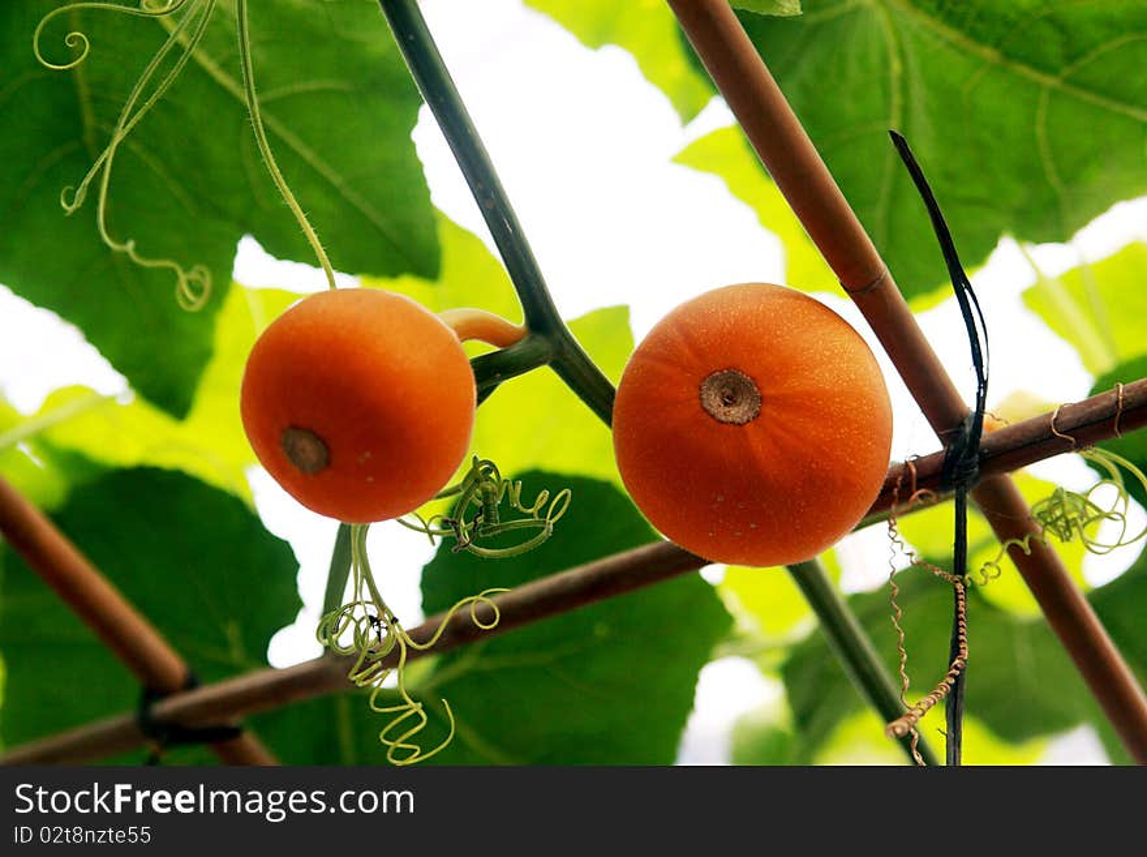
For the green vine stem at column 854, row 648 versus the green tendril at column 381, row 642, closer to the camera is the green tendril.
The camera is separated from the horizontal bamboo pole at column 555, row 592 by 0.641 m.
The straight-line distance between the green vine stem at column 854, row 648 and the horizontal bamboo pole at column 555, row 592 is 0.119 m.
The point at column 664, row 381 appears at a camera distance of 0.530 m.
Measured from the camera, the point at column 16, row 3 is 0.714 m away.
